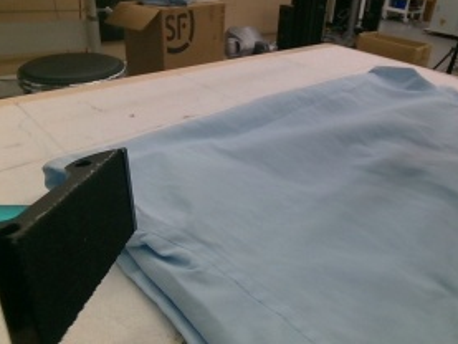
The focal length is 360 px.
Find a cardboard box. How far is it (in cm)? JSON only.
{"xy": [172, 33], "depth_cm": 181.1}
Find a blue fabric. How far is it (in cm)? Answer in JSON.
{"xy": [305, 242], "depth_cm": 22.6}
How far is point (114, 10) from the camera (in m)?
1.77
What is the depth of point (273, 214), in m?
0.25
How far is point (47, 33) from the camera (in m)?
1.76
